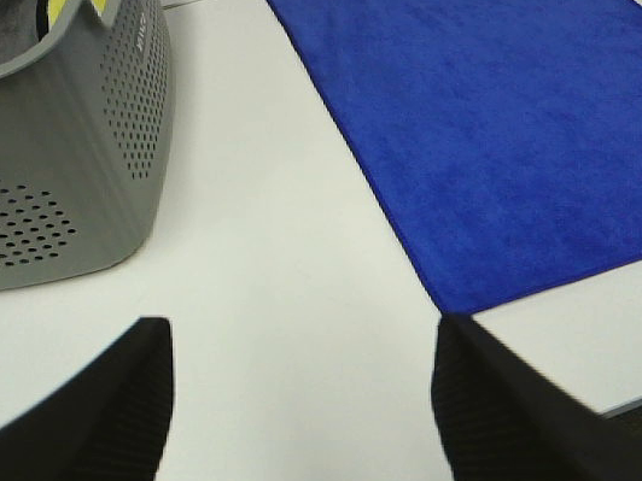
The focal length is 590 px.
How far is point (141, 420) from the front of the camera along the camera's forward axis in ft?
0.330

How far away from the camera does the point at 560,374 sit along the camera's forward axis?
37.7cm

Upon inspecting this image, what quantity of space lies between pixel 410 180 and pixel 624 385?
205 millimetres

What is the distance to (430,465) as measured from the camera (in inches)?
13.80

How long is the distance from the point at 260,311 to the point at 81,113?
0.573 ft

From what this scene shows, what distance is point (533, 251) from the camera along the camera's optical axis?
0.432 metres

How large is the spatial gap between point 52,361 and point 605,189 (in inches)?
16.47

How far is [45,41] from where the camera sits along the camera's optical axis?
305 millimetres

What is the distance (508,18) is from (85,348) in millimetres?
497

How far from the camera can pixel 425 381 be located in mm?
380

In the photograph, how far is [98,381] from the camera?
9.0 cm

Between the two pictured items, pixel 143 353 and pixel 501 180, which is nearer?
pixel 143 353

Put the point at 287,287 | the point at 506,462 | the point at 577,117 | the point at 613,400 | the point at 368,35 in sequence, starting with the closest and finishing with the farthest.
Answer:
the point at 506,462 → the point at 613,400 → the point at 287,287 → the point at 577,117 → the point at 368,35

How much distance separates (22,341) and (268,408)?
0.183 meters

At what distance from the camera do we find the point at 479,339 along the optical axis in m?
0.107

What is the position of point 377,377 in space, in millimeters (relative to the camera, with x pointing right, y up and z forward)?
(35, -86, 383)

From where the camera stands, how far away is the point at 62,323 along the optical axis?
16.68 inches

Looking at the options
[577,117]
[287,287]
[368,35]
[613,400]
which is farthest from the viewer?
[368,35]

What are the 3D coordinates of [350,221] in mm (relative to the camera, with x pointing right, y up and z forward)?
(23, 15, 460)

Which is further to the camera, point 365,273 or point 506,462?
point 365,273

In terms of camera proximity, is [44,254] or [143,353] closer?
[143,353]

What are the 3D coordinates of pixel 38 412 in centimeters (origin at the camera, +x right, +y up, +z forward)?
(-3.9, -2.3, 8.2)

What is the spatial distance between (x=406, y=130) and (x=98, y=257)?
27.2cm
